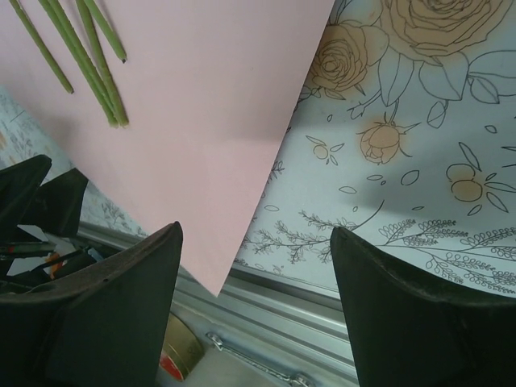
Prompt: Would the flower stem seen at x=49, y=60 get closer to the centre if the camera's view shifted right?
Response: no

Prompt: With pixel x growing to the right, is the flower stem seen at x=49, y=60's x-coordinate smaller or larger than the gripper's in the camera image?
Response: smaller

